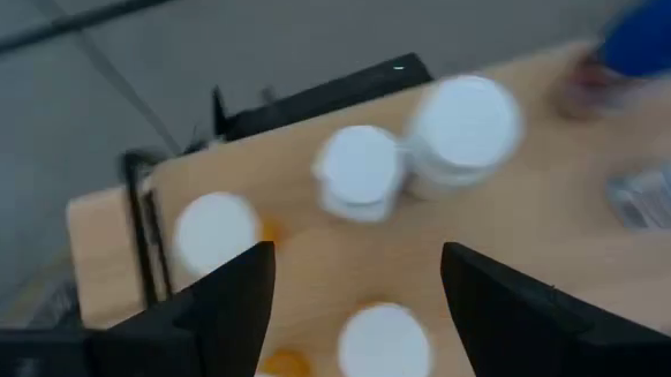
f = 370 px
Give the 3D distance separating the surface at [317, 212] and the surface at [555, 274]. (in meters) 0.160
Give the 3D distance separating the surface at [378, 58] and the surface at [354, 285]. (in meters) 1.188
Give the 3D distance separating the surface at [276, 123] and the surface at [656, 211]. (in meters) 0.683
In terms of distance to the camera, which is greater: the surface at [317, 212] or the surface at [378, 58]? surface at [378, 58]
